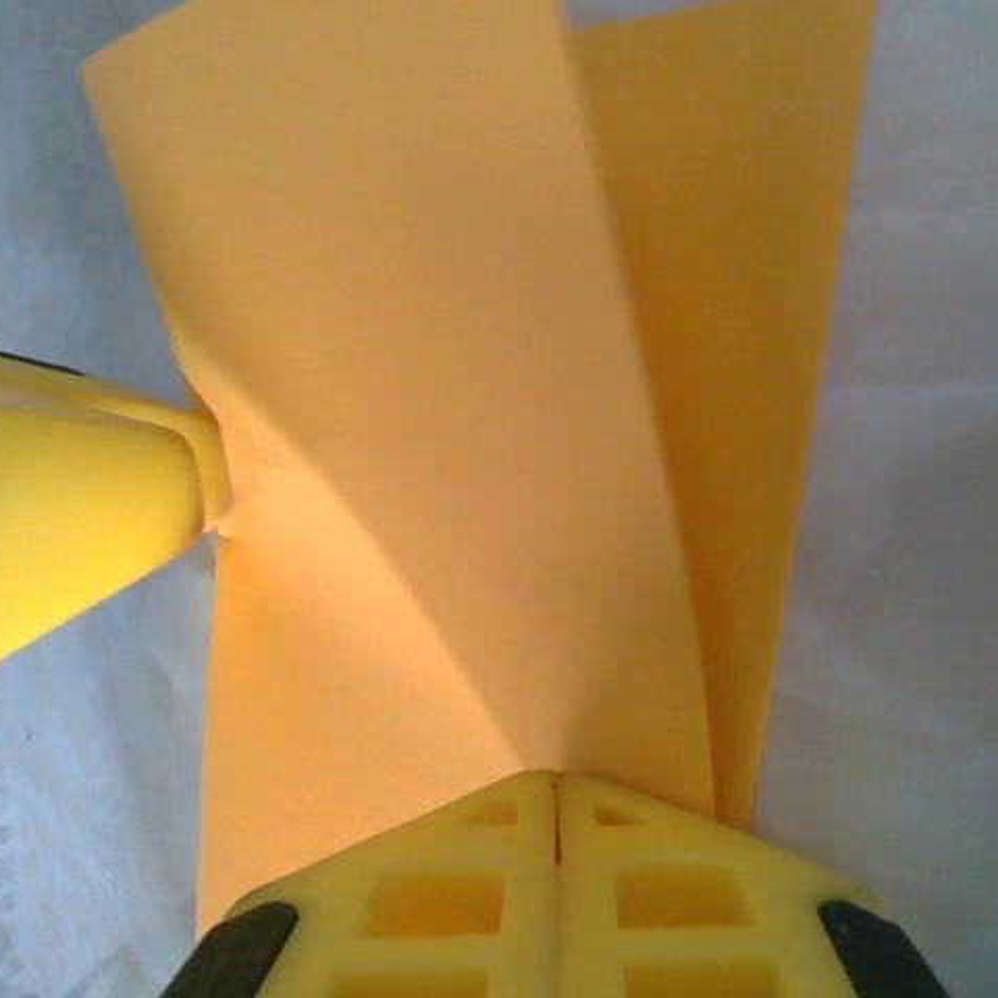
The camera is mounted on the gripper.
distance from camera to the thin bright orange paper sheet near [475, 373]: 94 mm
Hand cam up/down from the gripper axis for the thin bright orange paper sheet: Up
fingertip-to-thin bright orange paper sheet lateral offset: Left by 9 mm
